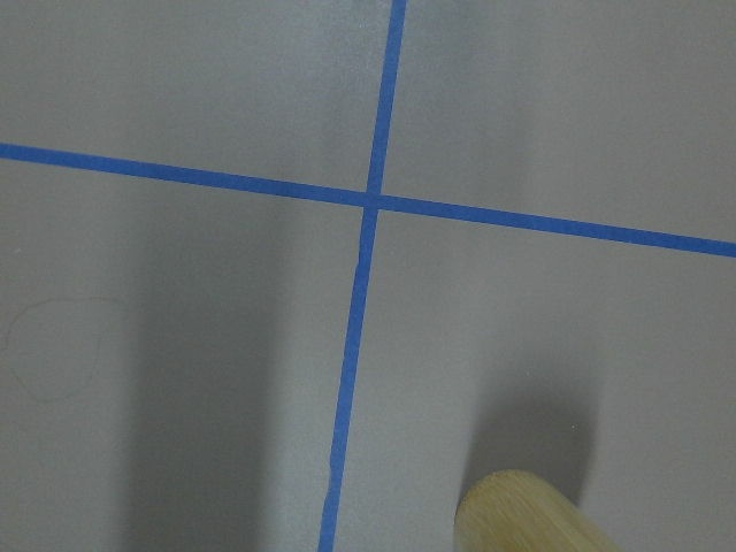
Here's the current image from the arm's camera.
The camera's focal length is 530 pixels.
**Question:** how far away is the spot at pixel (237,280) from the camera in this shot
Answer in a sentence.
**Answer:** Looking through the camera, the spot at pixel (237,280) is about 14.1 in away.

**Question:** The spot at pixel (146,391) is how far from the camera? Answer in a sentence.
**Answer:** The distance between the lens and the spot at pixel (146,391) is 14.0 in.

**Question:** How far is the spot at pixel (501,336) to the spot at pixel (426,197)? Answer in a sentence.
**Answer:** The spot at pixel (501,336) and the spot at pixel (426,197) sit about 4.3 in from each other.

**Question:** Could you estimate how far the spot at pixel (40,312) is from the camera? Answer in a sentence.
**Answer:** The range from the camera to the spot at pixel (40,312) is 13.9 in.

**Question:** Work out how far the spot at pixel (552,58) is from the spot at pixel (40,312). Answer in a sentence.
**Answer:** The Euclidean distance from the spot at pixel (552,58) to the spot at pixel (40,312) measures 15.3 in.

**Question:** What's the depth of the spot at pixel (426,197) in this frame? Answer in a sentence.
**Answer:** The camera is separated from the spot at pixel (426,197) by 14.3 in.

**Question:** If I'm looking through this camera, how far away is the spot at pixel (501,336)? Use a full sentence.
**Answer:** The camera's distance to the spot at pixel (501,336) comes out to 14.4 in.

